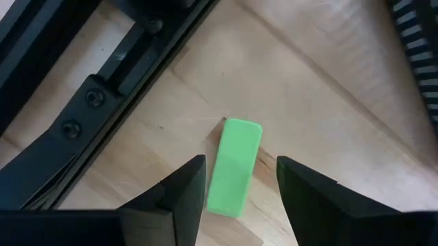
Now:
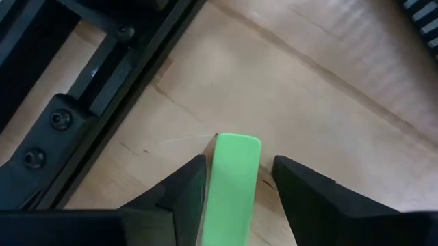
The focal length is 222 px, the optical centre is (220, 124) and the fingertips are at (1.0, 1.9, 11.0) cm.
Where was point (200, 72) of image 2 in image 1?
[213, 62]
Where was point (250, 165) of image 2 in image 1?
[251, 148]
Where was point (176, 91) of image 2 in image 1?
[190, 76]
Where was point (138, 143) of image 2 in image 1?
[154, 119]
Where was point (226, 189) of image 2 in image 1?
[228, 168]
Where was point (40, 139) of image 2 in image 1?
[76, 113]
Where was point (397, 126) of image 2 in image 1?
[374, 124]
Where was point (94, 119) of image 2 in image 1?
[123, 99]
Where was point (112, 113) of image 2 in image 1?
[136, 93]
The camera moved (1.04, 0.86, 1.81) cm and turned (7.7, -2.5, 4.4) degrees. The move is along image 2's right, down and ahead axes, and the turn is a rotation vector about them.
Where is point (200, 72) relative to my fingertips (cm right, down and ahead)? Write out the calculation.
Same point in image 1: (213, 62)
Lens distortion: small
Without the rotation = (213, 62) rotated by (-7.7, 2.5, -4.4) degrees = (219, 94)
Shift in y = 94 − 72 = 22 px
Pixels from centre = 94 − 124 = -30 px
Depth = (focal length × move down − pixels from centre × move ahead) / shift = (222 × 0.86 − (-30) × 1.81) / 22 = (190.92 − (-54.3)) / 22 = 245.22 / 22 = 11.1 cm
Right of the camera = (x − centre x) × depth / focal length = (200 − 220) × 11.1 / 222 = -1.0 cm
Down from the camera = (y − centre y) × depth / focal length = (72 − 124) × 11.1 / 222 = -2.6 cm
From the fingertips = (right, down, depth) − fingertips = (-1.0, -2.6, 11.1) − (1.0, 1.9, 11.0) = (-2.0, -4.5, 0.1) cm
Between the fingers? no
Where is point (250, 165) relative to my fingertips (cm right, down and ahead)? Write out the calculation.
Same point in image 1: (251, 148)
Lens distortion: small
Without the rotation = (251, 148) rotated by (-7.7, 2.5, -4.4) degrees = (265, 176)
Shift in x = 265 − 250 = 15 px
Pixels from centre = 265 − 220 = 45 px
Depth = (focal length × move right − pixels from centre × move ahead) / shift = (222 × 1.04 − 45 × 1.81) / 15 = (230.88 − 81.45) / 15 = 149.43 / 15 = 10.0 cm
Right of the camera = (x − centre x) × depth / focal length = (250 − 220) × 10.0 / 222 = 1.4 cm
Down from the camera = (y − centre y) × depth / focal length = (165 − 124) × 10.0 / 222 = 1.8 cm
From the fingertips = (right, down, depth) − fingertips = (1.4, 1.8, 10.0) − (1.0, 1.9, 11.0) = (0.4, -0.1, -1.0) cm
Between the fingers? yes
